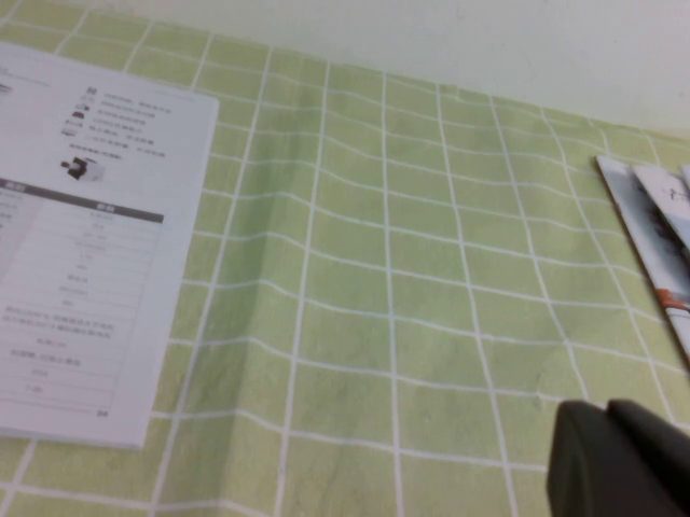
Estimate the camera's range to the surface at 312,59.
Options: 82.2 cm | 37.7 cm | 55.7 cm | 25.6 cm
55.7 cm
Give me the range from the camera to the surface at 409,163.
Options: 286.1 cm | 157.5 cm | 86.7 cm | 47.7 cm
47.7 cm
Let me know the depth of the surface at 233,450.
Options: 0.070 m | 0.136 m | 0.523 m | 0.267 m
0.267 m
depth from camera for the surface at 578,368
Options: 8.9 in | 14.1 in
14.1 in
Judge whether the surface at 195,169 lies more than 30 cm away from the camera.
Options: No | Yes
Yes
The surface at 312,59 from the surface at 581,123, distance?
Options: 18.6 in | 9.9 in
9.9 in
